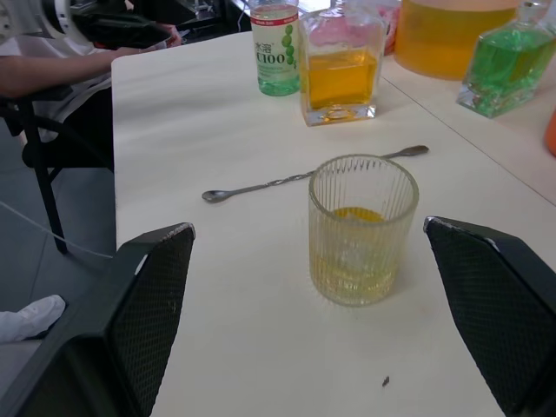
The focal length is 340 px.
the surface at (x=333, y=292) camera distance - 26.0 cm.
the surface at (x=29, y=90) camera distance - 84.7 cm.
the surface at (x=385, y=162) camera distance - 23.5 cm.
the surface at (x=290, y=307) camera distance - 26.1 cm.
the surface at (x=313, y=67) camera distance - 39.1 cm.
the surface at (x=341, y=245) camera distance - 21.8 cm.
